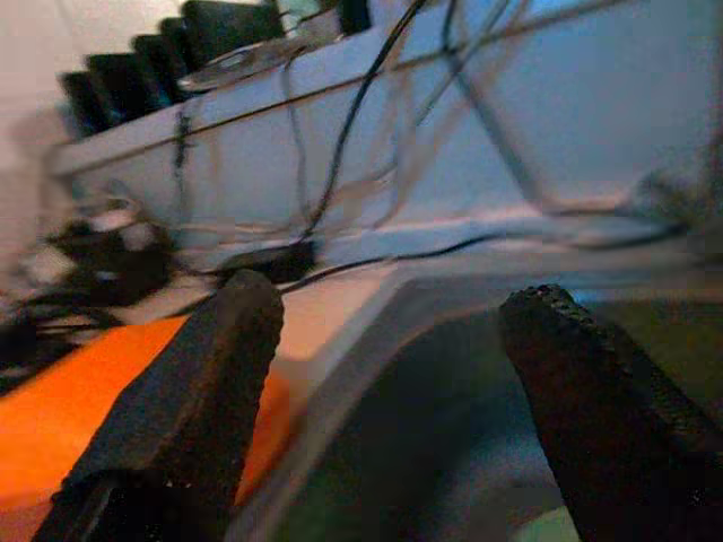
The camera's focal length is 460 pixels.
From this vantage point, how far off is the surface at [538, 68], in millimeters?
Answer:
approx. 362 millimeters
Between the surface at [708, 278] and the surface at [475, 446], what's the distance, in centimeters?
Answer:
approx. 22.5 centimeters
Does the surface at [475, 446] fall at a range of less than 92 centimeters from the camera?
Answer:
yes
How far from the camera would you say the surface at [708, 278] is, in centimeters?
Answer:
approx. 31.9 centimeters
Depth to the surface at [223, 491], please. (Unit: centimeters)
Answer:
approx. 6.9 centimeters
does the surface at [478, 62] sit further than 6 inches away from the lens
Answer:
yes
